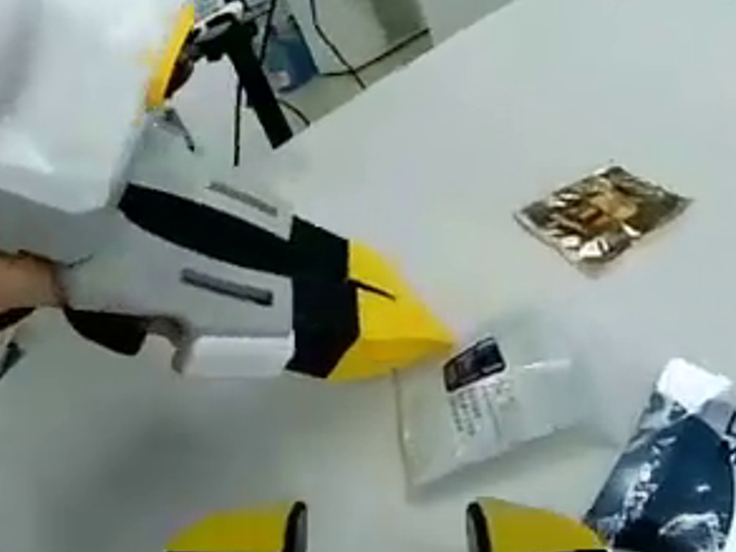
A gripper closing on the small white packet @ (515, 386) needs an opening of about 6.5 centimeters.
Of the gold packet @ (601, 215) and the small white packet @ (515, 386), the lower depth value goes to the small white packet.
